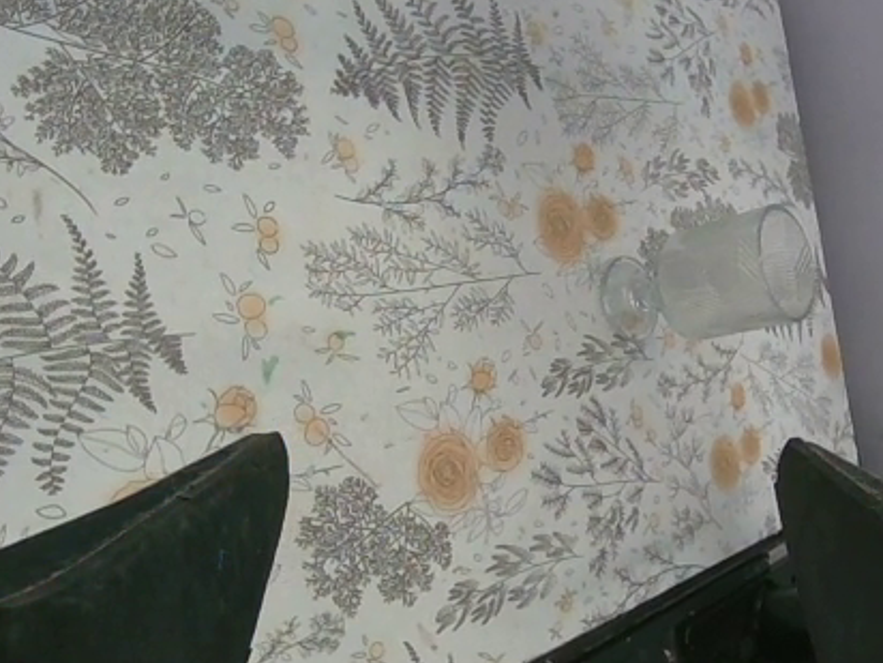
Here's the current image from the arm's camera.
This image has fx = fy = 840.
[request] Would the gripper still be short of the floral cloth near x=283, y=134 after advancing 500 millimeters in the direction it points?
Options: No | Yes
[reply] No
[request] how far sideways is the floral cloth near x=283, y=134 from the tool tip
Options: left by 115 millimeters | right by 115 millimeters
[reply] left by 115 millimeters
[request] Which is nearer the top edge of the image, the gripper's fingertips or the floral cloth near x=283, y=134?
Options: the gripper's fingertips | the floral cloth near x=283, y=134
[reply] the floral cloth near x=283, y=134
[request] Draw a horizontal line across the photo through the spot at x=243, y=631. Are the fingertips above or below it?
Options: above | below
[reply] above
